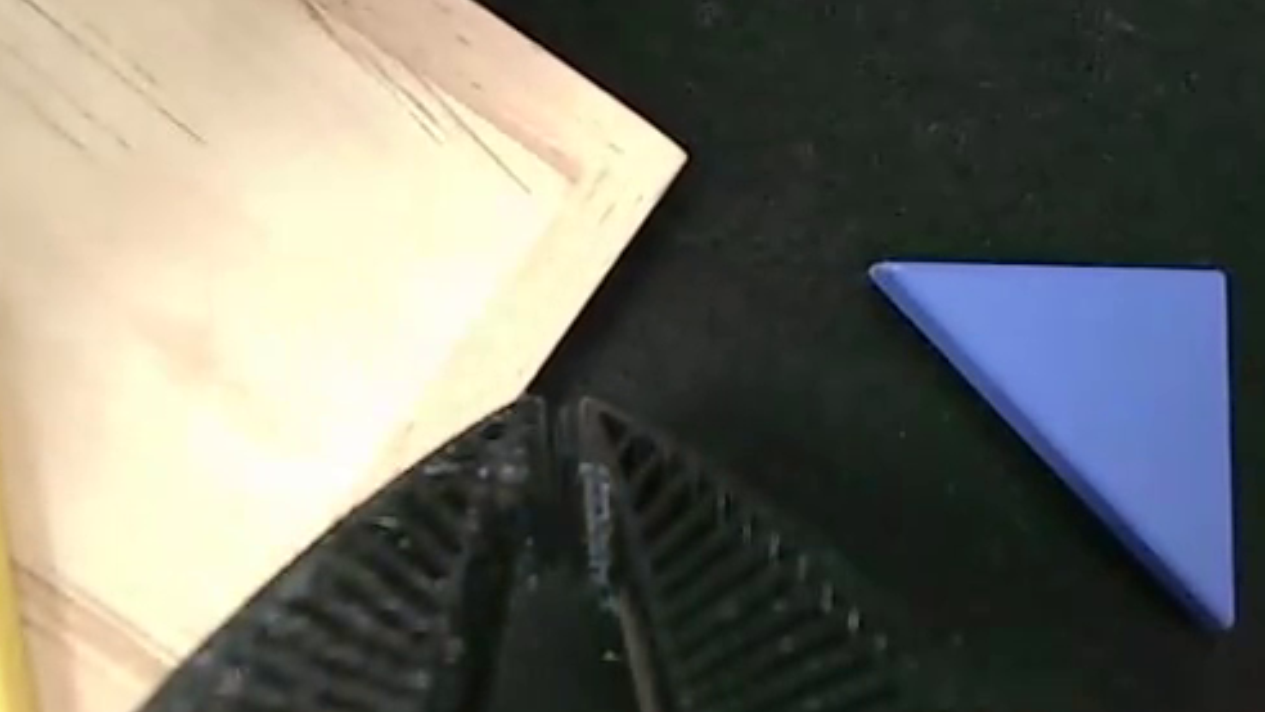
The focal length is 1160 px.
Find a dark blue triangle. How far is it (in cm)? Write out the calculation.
Position in the image: (1096, 389)
Endpoints: (1041, 456), (1226, 278)
Span in pixels = sqrt((1226 - 1041)^2 + (456 - 278)^2) = 257 px
Real span: about 3.5 cm
Depth = focal length * real span / span in pixels = 1160 * 3.5 / 257 = 15.8 cm
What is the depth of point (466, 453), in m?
0.122
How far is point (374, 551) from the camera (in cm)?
10.6
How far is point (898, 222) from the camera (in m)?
0.160
